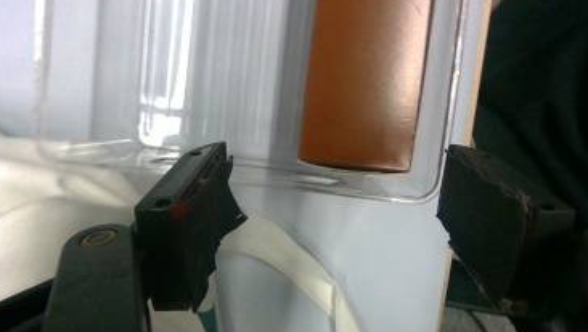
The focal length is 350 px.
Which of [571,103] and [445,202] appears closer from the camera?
[445,202]

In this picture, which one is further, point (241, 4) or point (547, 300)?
point (241, 4)

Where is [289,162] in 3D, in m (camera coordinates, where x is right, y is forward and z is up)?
(-0.002, 0.210, 0.002)

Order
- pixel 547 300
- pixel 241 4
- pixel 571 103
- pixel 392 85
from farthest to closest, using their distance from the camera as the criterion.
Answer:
1. pixel 571 103
2. pixel 241 4
3. pixel 392 85
4. pixel 547 300

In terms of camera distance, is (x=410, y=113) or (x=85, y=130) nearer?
(x=410, y=113)

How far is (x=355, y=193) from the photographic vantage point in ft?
0.693

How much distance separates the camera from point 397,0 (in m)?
0.140

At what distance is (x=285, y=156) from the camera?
21.0 cm

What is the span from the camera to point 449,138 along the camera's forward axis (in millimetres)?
206

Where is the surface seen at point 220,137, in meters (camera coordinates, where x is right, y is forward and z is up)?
(-0.044, 0.211, 0.017)

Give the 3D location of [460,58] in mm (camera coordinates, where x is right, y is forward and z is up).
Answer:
(98, 200, 63)

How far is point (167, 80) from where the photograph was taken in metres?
0.208

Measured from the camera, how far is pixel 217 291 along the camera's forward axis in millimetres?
224

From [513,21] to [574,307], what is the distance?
0.951 feet

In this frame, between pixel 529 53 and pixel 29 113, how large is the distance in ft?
1.199

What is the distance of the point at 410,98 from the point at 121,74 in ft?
0.548

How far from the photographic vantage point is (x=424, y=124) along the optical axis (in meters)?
0.206

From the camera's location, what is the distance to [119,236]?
7.0cm

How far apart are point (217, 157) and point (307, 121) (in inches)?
2.41

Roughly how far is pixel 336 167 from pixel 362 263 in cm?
9.1

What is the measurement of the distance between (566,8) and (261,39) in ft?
0.824

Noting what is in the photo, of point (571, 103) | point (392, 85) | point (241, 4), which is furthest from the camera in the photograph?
point (571, 103)

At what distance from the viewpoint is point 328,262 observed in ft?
0.712
